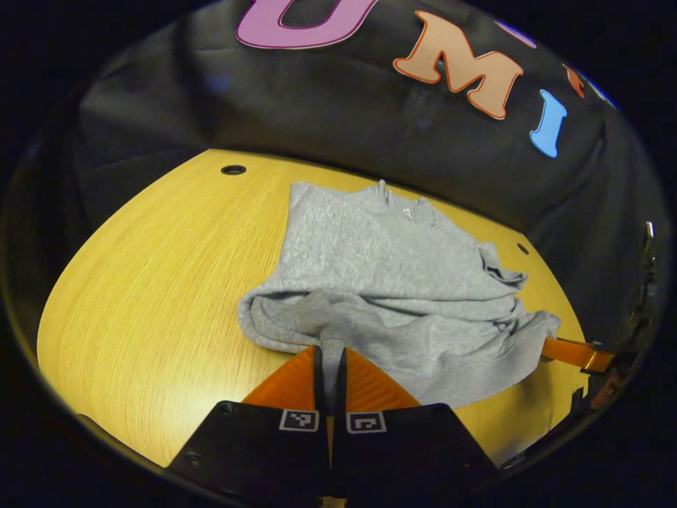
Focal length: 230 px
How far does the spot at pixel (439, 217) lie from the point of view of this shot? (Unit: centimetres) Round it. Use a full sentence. The depth of the spot at pixel (439, 217) is 41 cm.
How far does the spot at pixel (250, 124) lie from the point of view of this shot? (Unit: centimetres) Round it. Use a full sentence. The depth of the spot at pixel (250, 124) is 40 cm.
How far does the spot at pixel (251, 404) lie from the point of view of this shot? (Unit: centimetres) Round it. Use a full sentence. The depth of the spot at pixel (251, 404) is 7 cm.
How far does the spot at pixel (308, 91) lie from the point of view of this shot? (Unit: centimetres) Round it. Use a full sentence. The depth of the spot at pixel (308, 91) is 34 cm.
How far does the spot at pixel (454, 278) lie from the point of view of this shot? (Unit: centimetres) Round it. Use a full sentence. The depth of the spot at pixel (454, 278) is 27 cm.
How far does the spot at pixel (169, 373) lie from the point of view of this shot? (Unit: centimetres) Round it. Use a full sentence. The depth of the spot at pixel (169, 373) is 12 cm.
